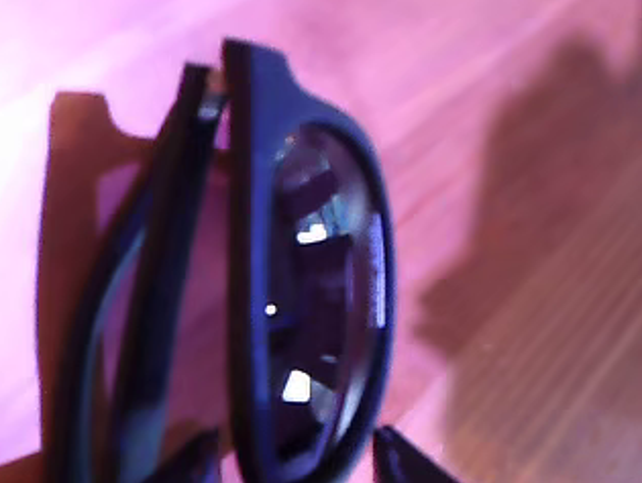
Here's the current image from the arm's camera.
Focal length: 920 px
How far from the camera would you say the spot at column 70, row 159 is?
Depth: 14.2 centimetres.
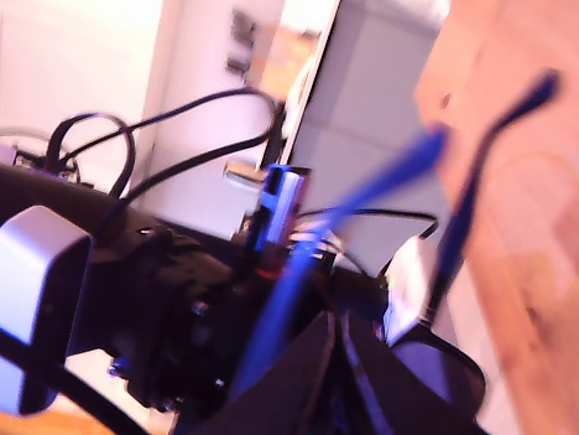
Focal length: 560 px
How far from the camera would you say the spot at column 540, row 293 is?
Depth: 32.9 centimetres.
